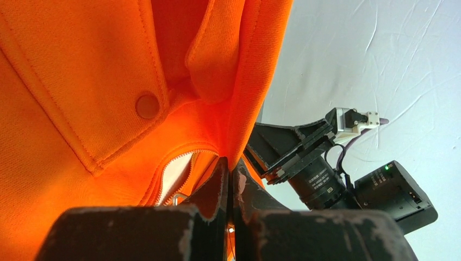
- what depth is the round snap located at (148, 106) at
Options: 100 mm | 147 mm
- 147 mm
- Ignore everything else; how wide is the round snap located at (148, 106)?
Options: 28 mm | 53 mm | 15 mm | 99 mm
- 15 mm
